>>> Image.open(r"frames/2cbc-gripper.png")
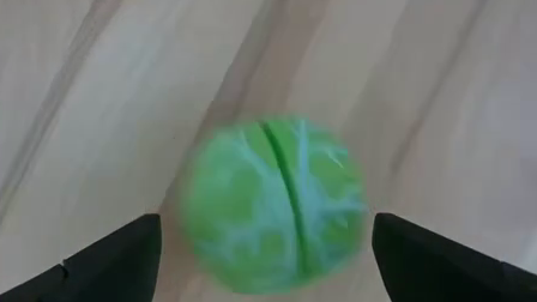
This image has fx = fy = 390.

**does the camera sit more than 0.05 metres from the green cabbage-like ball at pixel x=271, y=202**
yes

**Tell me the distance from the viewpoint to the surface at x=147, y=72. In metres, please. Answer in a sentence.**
In camera coordinates, the surface at x=147, y=72 has a depth of 0.126 metres.

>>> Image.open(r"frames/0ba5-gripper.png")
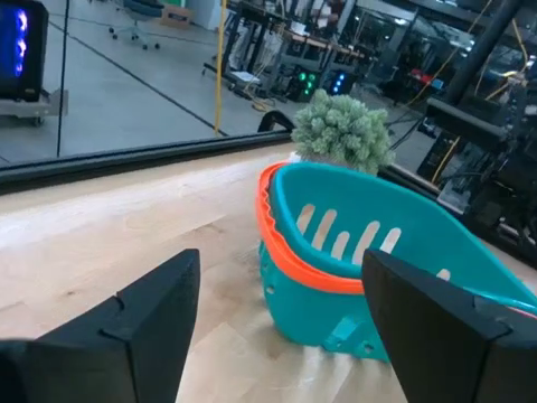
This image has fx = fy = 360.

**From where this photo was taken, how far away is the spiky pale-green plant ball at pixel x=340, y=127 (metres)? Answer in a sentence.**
The z-distance from the camera to the spiky pale-green plant ball at pixel x=340, y=127 is 0.497 metres.

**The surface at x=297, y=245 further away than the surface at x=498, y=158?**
no

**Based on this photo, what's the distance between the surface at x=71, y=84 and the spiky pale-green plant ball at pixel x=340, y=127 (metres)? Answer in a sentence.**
distance from the surface at x=71, y=84 to the spiky pale-green plant ball at pixel x=340, y=127 is roughly 2.687 metres

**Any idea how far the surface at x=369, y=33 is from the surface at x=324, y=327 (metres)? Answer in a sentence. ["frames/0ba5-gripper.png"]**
Taking depth into account, the surface at x=369, y=33 and the surface at x=324, y=327 are 3.859 metres apart.

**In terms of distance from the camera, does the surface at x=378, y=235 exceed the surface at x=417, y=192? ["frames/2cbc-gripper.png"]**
no

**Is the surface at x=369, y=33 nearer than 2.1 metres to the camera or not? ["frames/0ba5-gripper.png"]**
no

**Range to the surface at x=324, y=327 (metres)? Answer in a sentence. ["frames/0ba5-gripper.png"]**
The surface at x=324, y=327 sits 0.260 metres from the camera.

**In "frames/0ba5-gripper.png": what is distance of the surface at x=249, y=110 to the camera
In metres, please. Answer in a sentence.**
The surface at x=249, y=110 lies at roughly 3.640 metres from the camera.

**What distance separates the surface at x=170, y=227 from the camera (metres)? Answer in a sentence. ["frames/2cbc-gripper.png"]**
The distance from the camera to the surface at x=170, y=227 is 0.129 metres.

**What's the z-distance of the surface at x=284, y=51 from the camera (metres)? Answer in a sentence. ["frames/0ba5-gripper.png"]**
The camera depth at the surface at x=284, y=51 is 3.655 metres.

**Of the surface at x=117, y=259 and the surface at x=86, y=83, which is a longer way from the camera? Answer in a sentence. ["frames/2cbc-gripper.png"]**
For the surface at x=117, y=259 versus the surface at x=86, y=83, the deeper object is the surface at x=86, y=83.

